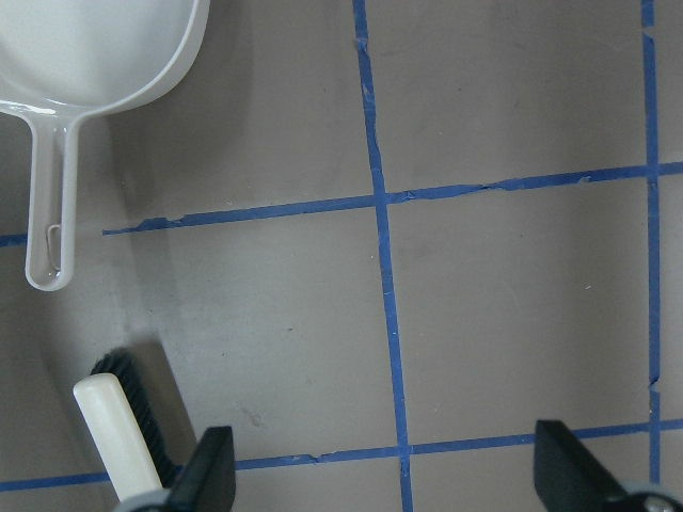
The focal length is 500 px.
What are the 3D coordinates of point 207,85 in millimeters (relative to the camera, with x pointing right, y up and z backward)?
(-116, 145, -422)

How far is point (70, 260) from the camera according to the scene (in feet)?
1.240

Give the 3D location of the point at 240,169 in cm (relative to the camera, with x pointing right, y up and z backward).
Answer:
(-9.0, 7.6, -43.2)

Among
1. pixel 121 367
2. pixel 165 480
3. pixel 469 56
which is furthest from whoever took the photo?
pixel 165 480

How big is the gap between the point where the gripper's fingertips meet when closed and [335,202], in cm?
29.5

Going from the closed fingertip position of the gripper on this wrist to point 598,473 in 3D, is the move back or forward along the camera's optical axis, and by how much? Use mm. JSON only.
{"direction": "back", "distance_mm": 46}

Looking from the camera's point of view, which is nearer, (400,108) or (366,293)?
(400,108)

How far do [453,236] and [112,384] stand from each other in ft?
1.032

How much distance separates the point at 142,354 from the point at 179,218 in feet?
0.441

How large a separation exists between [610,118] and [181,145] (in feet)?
1.204

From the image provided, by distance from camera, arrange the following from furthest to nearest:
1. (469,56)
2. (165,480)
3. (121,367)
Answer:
(165,480), (121,367), (469,56)

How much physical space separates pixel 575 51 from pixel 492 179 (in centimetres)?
12.3

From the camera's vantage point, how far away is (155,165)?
0.434m

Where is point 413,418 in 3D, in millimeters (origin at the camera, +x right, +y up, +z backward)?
(66, -153, -467)

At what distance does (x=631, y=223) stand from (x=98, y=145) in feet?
1.541

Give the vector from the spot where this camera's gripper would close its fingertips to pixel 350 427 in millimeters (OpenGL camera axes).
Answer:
(-5, -104, -309)

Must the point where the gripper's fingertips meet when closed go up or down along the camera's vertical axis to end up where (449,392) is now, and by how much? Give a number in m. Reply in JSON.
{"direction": "down", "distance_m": 0.069}

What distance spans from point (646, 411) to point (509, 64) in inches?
13.39

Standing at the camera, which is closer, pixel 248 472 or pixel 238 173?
pixel 238 173

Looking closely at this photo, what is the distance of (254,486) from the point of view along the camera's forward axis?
48.2 centimetres

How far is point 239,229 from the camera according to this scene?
0.441 meters

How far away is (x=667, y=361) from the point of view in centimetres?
45.3

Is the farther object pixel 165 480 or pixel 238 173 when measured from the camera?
pixel 165 480

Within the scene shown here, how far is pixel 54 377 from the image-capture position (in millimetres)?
469

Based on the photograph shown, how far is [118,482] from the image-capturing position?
424 millimetres

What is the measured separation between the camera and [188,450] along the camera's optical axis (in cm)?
47.7

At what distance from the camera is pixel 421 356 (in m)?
0.457
